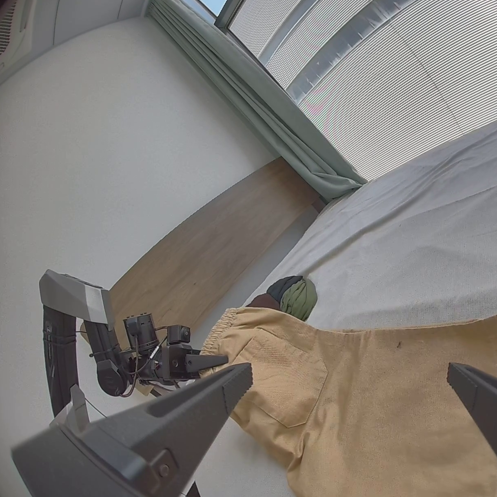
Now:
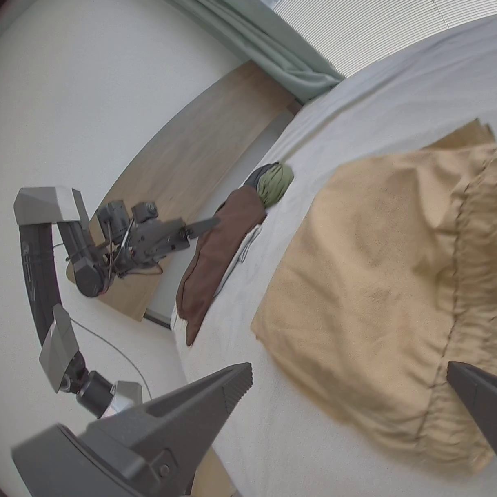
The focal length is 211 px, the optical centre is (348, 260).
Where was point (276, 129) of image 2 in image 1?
[301, 224]
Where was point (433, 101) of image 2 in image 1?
[454, 252]
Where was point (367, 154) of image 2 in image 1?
[390, 307]
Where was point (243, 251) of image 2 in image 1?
hidden
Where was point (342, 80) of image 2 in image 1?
[363, 184]
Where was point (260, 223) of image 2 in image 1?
hidden
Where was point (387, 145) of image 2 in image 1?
[410, 303]
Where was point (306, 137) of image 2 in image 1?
[330, 253]
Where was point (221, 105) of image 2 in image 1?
[252, 199]
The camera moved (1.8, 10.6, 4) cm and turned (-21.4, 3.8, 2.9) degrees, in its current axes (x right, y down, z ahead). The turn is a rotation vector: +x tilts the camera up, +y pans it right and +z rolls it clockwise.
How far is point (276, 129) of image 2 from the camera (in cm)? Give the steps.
Match in image 1: (301, 224)
Lens distortion: too large to triangulate
Depth ≈ 107.6 cm
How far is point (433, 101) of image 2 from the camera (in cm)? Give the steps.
Match in image 1: (454, 252)
Lens distortion: too large to triangulate
Depth ≈ 26.8 cm
